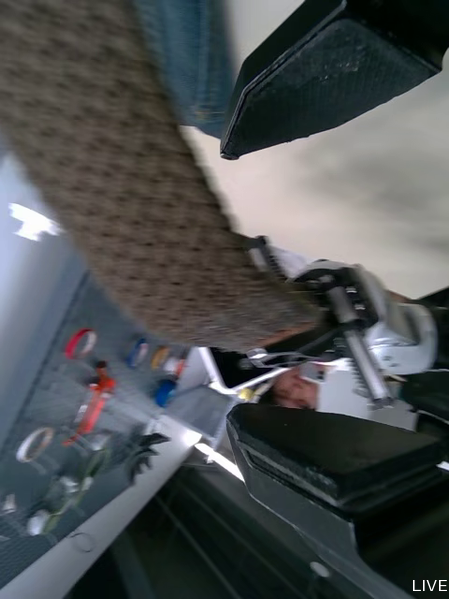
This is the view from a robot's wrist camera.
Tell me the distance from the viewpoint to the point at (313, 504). 5.8 centimetres
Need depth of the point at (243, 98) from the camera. 7.5 centimetres
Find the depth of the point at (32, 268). 87.6 centimetres
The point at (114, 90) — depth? 6.5 centimetres
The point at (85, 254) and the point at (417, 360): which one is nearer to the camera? the point at (85, 254)
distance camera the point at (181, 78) 28.9 centimetres
